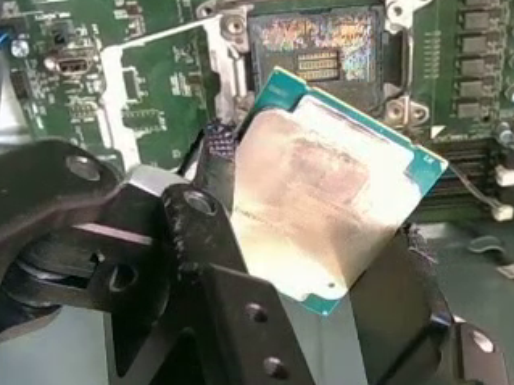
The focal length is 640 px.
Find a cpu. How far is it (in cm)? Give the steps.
Position in the image: (324, 194)
Endpoints: (234, 152), (388, 239)
Apparent span = √((388 - 234)² + (239 - 152)²) = 177 px
Physical span ≈ 4.1 cm
Distance = focal length · physical span / apparent span = 640 · 4.1 / 177 = 14.8 cm
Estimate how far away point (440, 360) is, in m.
0.114
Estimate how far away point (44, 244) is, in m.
0.098
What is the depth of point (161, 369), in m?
0.092
